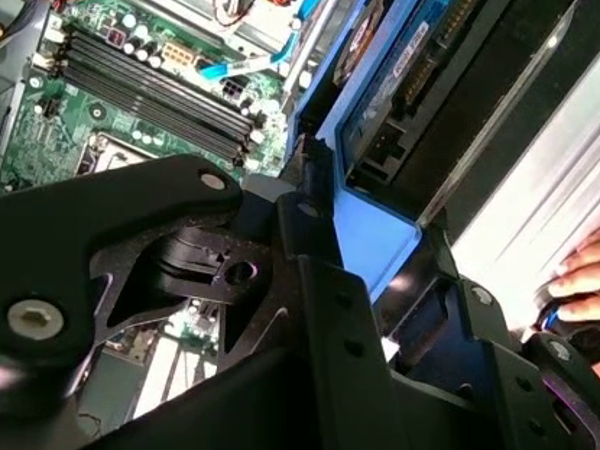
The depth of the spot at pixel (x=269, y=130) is 16 inches.
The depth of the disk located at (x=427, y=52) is 5 inches.
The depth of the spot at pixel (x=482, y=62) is 5 inches.
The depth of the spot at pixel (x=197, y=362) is 19 inches.
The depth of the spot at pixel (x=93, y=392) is 16 inches.
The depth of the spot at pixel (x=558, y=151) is 17 inches.
